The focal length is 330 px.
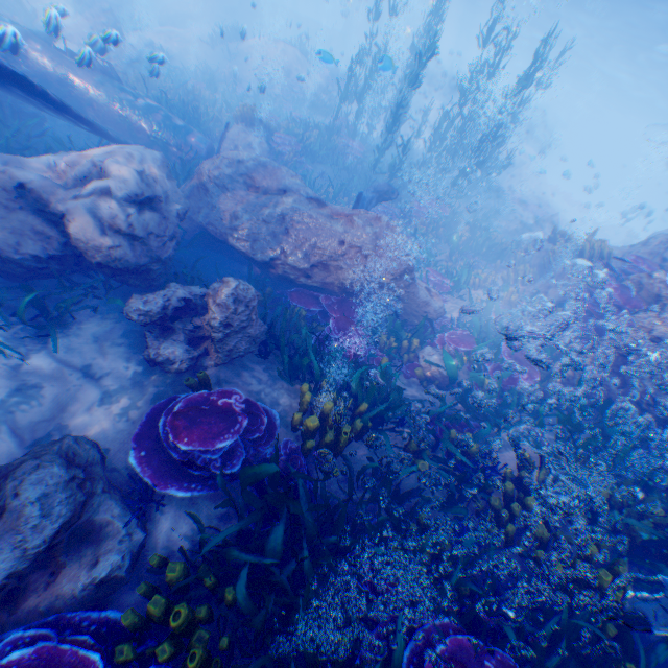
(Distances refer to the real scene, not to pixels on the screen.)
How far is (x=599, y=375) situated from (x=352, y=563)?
5.59 m

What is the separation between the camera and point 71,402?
5.07 m

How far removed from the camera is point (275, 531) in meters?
3.76

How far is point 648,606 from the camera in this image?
12.4 ft

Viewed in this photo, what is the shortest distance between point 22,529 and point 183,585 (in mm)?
1576

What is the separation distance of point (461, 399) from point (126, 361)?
5.93 metres

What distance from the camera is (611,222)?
1852 inches

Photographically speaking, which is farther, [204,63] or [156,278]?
[204,63]

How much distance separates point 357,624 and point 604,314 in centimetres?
740

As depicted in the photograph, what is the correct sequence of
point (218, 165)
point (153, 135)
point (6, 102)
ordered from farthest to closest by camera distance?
point (153, 135), point (6, 102), point (218, 165)

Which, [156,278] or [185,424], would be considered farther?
[156,278]

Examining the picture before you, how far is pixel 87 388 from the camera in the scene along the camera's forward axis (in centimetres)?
527

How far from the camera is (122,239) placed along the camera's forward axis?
545 centimetres

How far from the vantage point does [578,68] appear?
40.1m

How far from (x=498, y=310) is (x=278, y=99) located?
20406 mm

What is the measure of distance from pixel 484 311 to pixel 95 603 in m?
9.88

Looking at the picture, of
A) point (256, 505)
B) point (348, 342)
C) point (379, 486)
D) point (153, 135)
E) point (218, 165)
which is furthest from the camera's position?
point (153, 135)

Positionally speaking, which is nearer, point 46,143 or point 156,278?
point 156,278

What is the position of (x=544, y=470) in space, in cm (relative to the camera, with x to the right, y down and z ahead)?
(294, 190, 466)

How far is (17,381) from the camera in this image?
16.2 feet

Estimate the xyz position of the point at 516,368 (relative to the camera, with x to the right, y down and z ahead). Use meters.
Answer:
(3.58, 0.69, 6.57)

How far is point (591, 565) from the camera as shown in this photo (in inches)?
157

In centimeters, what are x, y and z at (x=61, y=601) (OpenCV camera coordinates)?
(-271, 266, 331)
